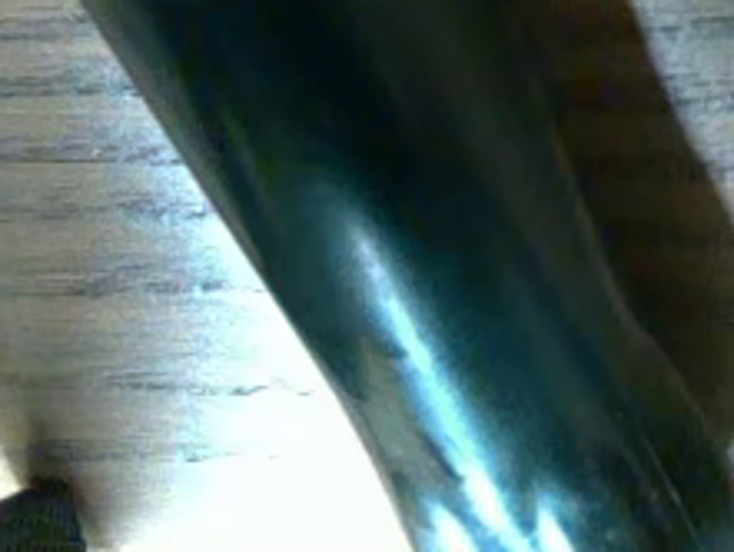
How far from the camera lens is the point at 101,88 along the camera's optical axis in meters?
0.07

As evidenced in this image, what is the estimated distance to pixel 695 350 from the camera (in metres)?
0.08

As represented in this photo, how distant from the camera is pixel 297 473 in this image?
0.10 m

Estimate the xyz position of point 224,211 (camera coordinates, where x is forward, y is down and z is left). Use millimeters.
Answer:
(55, -3, 7)

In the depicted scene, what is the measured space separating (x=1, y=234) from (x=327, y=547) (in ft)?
0.14

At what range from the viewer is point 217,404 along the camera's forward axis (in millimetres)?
92

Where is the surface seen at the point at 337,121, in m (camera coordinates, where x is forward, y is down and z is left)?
(0.048, -0.007, 0.001)

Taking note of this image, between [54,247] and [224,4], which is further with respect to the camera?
[54,247]

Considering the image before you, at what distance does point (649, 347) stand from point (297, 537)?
49 millimetres

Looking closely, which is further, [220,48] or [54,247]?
[54,247]

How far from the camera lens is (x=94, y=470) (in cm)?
10.1

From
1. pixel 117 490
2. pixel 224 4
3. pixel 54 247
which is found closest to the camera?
pixel 224 4

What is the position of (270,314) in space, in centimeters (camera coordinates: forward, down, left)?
(8.3, 0.3, 0.7)

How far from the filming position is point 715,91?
0.06 meters

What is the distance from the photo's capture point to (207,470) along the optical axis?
0.10 meters

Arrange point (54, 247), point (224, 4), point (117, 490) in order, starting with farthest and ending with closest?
point (117, 490)
point (54, 247)
point (224, 4)

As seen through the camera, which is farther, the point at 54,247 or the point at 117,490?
the point at 117,490

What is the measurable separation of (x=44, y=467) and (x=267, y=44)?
0.07 m

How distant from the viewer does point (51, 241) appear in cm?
8.1

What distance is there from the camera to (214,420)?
9.4 cm

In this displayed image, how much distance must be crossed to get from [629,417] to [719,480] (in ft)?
0.04

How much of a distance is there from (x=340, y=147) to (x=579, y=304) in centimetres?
1.8
